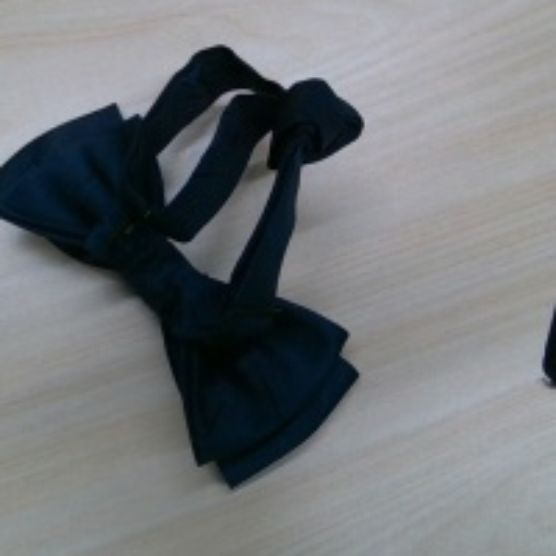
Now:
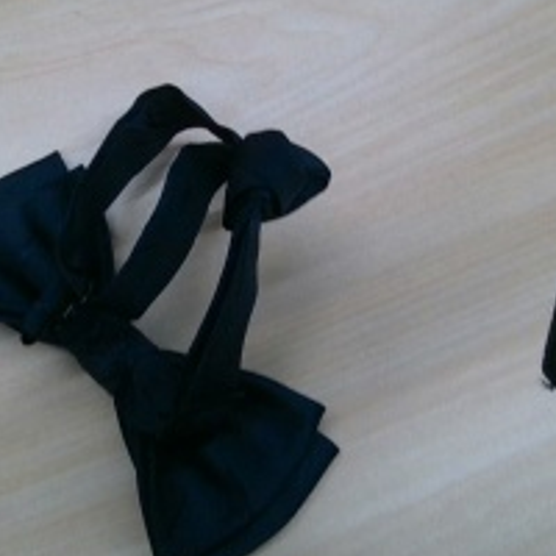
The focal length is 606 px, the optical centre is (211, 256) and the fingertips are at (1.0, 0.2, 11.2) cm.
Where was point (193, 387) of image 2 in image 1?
[236, 302]
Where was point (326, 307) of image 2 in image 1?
[351, 251]
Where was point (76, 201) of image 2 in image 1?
[134, 143]
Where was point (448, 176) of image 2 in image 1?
[462, 145]
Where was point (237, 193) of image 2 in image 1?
[286, 129]
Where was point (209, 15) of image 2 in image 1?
out of view
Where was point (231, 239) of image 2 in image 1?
[276, 177]
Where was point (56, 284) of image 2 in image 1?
[115, 213]
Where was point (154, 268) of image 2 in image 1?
[203, 201]
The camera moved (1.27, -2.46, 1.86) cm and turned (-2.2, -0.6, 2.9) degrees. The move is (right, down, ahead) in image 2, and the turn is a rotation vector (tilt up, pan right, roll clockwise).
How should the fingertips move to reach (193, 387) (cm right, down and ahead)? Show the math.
In image 1: (236, 302)
Lens distortion: small
With the camera's turn undone = (236, 302) rotated by (2.2, 0.6, -2.9) degrees = (244, 277)
Disparity in y = 277 - 387 = -110 px
Pixels from centre = 277 - 256 = 21 px
Depth = (focal length * move down - pixels from centre * move ahead) / disparity = (606 * (-2.46) - 21 * 1.86) / (-110) = (-1490.76 - 39.06) / (-110) = -1529.82 / (-110) = 13.9 cm
Right of the camera = (x - centre x) * depth / focal length = (193 - 211) * 13.9 / 606 = -0.4 cm
Down from the camera = (y - centre y) * depth / focal length = (387 - 256) * 13.9 / 606 = 3.0 cm
Offset = (right, down, depth) - fingertips = (-0.4, 3.0, 13.9) - (1.0, 0.2, 11.2) = (-1.4, 2.8, 2.7) cm
Between the fingers? no
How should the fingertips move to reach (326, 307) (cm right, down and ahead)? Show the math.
In image 1: (351, 251)
Lens distortion: small
With the camera's turn undone = (351, 251) rotated by (2.2, 0.6, -2.9) degrees = (357, 220)
Disparity in y = 220 - 307 = -87 px
Pixels from centre = 220 - 256 = -36 px
Depth = (focal length * move down - pixels from centre * move ahead) / disparity = (606 * (-2.46) - (-36) * 1.86) / (-87) = (-1490.76 - (-66.96)) / (-87) = -1423.8 / (-87) = 16.4 cm
Right of the camera = (x - centre x) * depth / focal length = (326 - 211) * 16.4 / 606 = 3.1 cm
Down from the camera = (y - centre y) * depth / focal length = (307 - 256) * 16.4 / 606 = 1.4 cm
Offset = (right, down, depth) - fingertips = (3.1, 1.4, 16.4) - (1.0, 0.2, 11.2) = (2.1, 1.2, 5.2) cm
Between the fingers? no
